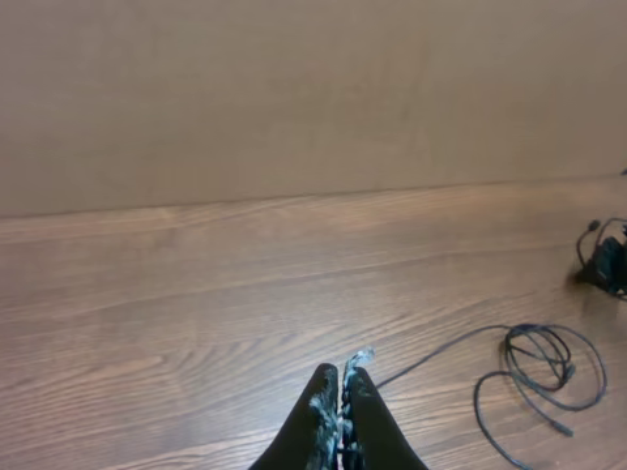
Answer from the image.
Operator: From this vantage point, how far off is the surface at column 625, row 169?
Robot: Estimated at 97.7 cm.
Operator: Hey, which is nearer the camera, the surface at column 200, row 122 or the surface at column 114, row 452?
Robot: The surface at column 114, row 452, I think.
Operator: Estimate the real-world distance between the surface at column 506, row 436 and the surface at column 11, row 22.
Robot: approx 78.9 cm
Operator: Find which of the surface at column 73, row 63 and the surface at column 503, row 105 lies farther from the camera.
Robot: My answer is the surface at column 503, row 105.
Operator: How far off is the surface at column 11, row 22 from whoever took this picture?
Robot: Around 45.5 cm.
Operator: Depth reading at the surface at column 506, row 436?
Robot: I'd say 59.2 cm.
Operator: How far would I have to move to get from the surface at column 625, row 169 to the surface at column 114, row 452 in a straight line?
Robot: I'd say 117.7 cm.
